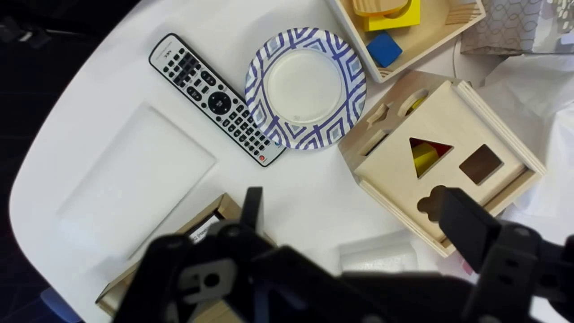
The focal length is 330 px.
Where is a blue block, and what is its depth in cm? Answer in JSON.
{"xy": [384, 48], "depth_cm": 40.1}
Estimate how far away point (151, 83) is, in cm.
42.7
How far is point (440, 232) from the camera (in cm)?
34.5
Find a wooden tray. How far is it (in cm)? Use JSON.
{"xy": [462, 20], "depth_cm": 37.4}
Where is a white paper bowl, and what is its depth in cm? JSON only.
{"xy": [305, 85], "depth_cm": 42.7}
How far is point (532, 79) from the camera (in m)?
0.348
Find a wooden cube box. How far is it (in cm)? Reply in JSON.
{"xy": [390, 172], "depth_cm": 33.4}
